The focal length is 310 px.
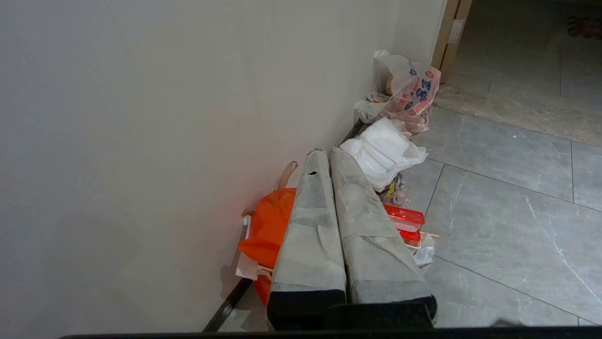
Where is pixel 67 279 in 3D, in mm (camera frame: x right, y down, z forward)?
(-304, 137, 395)

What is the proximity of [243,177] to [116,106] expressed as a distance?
324 mm

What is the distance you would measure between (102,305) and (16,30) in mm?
377

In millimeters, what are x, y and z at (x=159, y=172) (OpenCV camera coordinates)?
(-216, -3, 465)

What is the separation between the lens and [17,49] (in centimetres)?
27.6

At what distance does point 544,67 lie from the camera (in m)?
1.662

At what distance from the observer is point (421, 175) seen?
111.2 centimetres

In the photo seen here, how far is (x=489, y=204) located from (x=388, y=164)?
36.9 cm

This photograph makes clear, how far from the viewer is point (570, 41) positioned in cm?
189.4

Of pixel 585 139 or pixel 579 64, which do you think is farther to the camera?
pixel 579 64

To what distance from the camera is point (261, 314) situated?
792 mm

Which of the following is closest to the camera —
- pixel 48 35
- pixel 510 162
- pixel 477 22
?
pixel 48 35

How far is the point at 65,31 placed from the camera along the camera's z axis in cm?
30.1

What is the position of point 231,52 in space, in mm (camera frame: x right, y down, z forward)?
(-116, -202, 507)

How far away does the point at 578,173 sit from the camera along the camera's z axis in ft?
3.583

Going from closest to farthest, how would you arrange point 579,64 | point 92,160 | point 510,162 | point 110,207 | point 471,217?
1. point 92,160
2. point 110,207
3. point 471,217
4. point 510,162
5. point 579,64

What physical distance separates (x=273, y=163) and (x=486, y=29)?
2109 millimetres

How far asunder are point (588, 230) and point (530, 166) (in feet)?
0.935

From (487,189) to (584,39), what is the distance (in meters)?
1.682

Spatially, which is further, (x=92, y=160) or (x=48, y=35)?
(x=92, y=160)

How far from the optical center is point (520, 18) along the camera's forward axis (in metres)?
2.193

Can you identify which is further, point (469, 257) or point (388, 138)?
point (388, 138)

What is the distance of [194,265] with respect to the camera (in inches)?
24.50
